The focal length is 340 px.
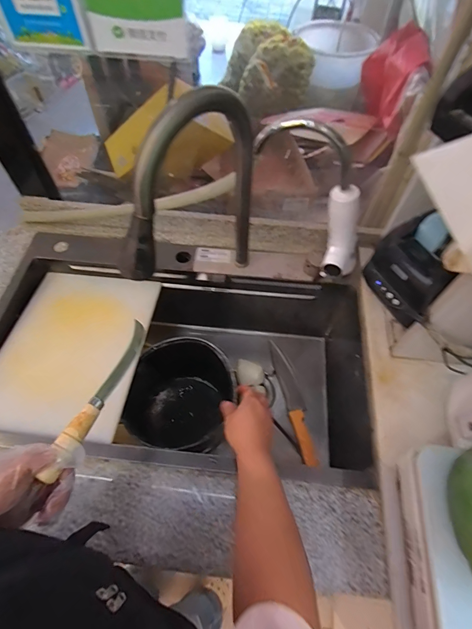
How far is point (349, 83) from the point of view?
2.212 metres

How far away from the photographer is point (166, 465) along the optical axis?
0.536 meters

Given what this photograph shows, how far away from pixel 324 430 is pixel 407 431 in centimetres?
24.4

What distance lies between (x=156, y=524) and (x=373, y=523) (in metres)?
0.316

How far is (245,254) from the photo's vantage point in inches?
28.30

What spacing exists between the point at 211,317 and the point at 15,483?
0.569m

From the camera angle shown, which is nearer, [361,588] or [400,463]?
[361,588]

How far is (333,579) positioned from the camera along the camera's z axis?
0.464 meters

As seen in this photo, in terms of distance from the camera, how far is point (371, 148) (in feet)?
5.152

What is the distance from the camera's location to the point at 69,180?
159.6cm

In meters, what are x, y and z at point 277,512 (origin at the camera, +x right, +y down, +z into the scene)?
(0.046, 0.219, 0.379)

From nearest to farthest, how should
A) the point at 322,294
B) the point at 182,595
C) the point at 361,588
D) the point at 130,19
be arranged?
the point at 361,588 → the point at 130,19 → the point at 322,294 → the point at 182,595

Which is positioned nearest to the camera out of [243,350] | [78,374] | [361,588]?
[361,588]

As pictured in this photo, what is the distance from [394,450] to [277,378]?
355 millimetres

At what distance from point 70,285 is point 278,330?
516 millimetres

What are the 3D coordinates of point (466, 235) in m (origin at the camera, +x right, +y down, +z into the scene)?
(0.223, -0.076, 0.330)

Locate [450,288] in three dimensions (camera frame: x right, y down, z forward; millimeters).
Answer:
(291, -36, 464)

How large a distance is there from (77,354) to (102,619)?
19.97 inches

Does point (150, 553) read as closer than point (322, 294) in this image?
Yes

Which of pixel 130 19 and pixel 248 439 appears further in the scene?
pixel 130 19

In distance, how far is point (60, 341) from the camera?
26.28 inches

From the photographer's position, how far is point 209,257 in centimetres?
74.9

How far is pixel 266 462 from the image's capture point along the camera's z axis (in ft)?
1.428
